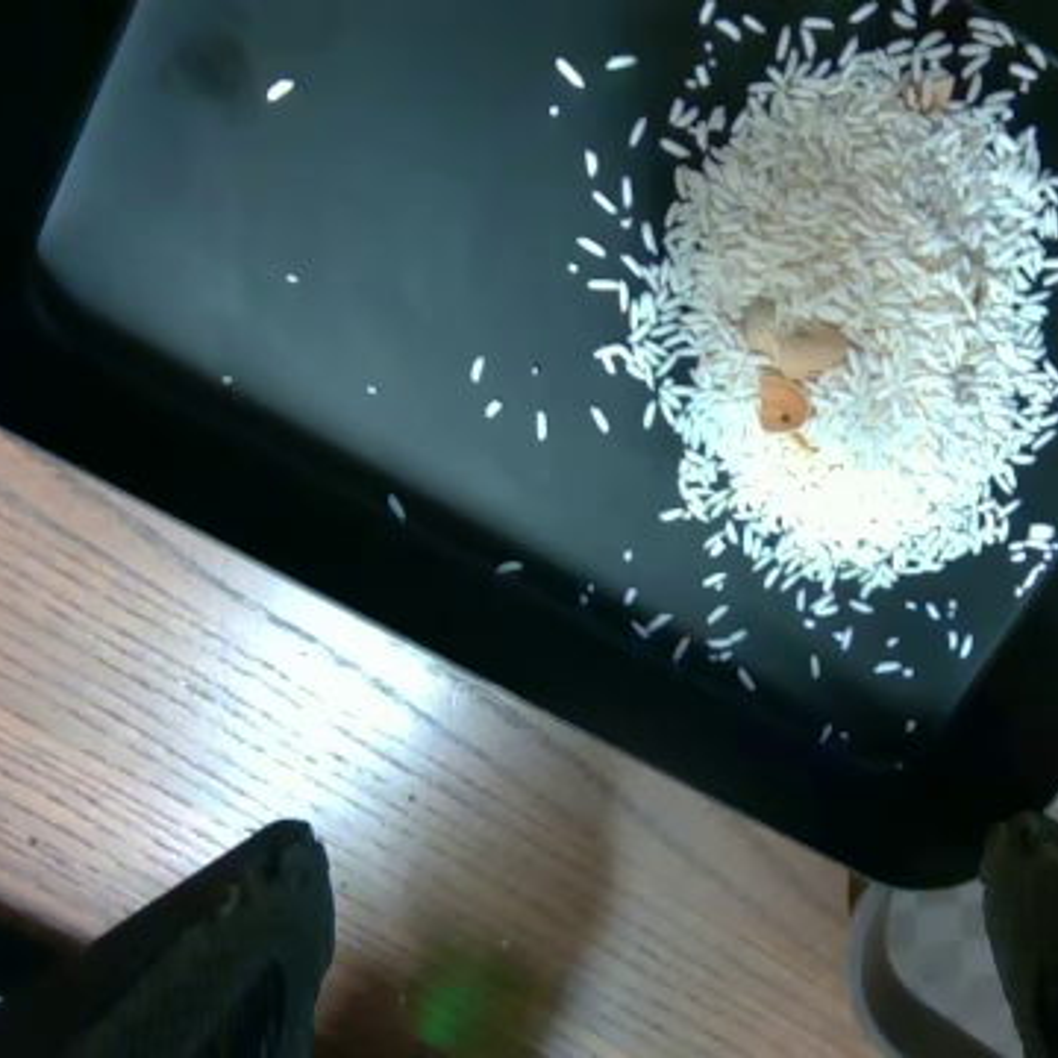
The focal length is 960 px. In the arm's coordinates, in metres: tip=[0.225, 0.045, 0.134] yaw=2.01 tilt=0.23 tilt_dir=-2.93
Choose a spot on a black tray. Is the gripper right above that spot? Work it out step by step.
Black tray: at (72, 289)
Where the gripper would land: (618, 533)
Gap right in the picture ≈ -0.124 m
Gap up in the picture ≈ 0.056 m
Picture right, in the arm's axes = (cos(yaw), sin(yaw)) = (cos(2.01), sin(2.01)) = (-0.425, 0.905)
Picture up, in the arm's axes = (-sin(yaw), cos(yaw)) = (-0.905, -0.425)
Move = gap right × picture right + gap up × picture up = -0.124 × (-0.425, 0.905) + 0.056 × (-0.905, -0.425) = (0.002, -0.136) m
New position = tip + move = (0.225, 0.045) + (0.002, -0.136) = (0.227, -0.091) m
Distance to move = √(0.002² + (-0.136)²) = 0.136 m
Lined up (within 0.02 m)? 0.136 ≥ 0.02, so no
